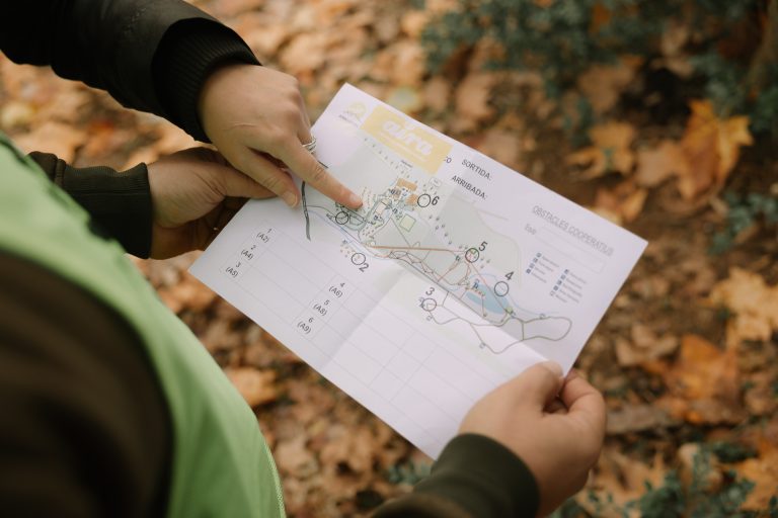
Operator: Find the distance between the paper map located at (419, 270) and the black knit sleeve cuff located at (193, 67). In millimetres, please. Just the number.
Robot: 270
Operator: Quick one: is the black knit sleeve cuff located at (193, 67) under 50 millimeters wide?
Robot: no
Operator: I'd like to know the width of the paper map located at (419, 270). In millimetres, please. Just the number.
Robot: 272
